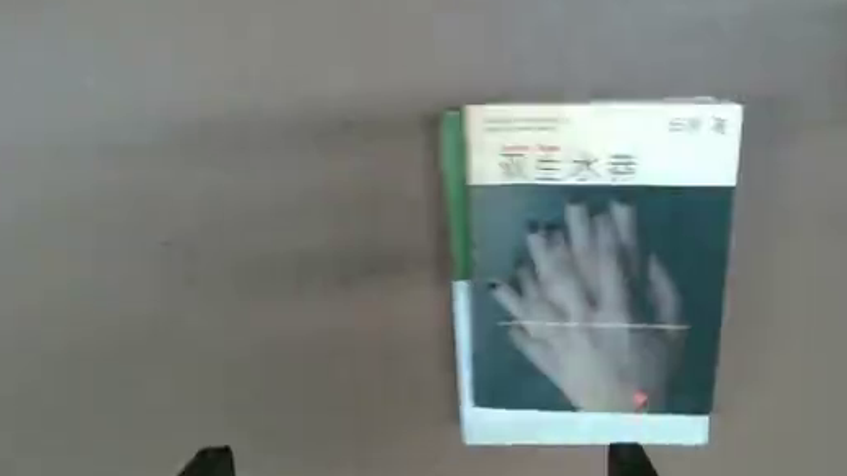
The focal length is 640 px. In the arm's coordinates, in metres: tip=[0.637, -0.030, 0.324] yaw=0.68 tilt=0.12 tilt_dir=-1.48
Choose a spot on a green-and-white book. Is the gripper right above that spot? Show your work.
Green-and-white book: pixel (458, 223)
Where the gripper would land: (477, 220)
Error right in the picture ≈ -0.013 m
Error up in the picture ≈ -0.004 m
Picture right, in the arm's axes = (cos(yaw), sin(yaw)) = (cos(0.68), sin(0.68)) = (0.778, 0.629)
Picture up, in the arm's axes = (-sin(yaw), cos(yaw)) = (-0.629, 0.778)
Move = error right × picture right + error up × picture up = -0.013 × (0.778, 0.629) + (-0.004) × (-0.629, 0.778) = (-0.008, -0.011) m
Target = tip + move = (0.637, -0.030) + (-0.008, -0.011) = (0.629, -0.041) m
Length of the move = √((-0.008)² + (-0.011)²) = 0.014 m
Lined up (within 0.02 m)? 0.014 < 0.02, so yes
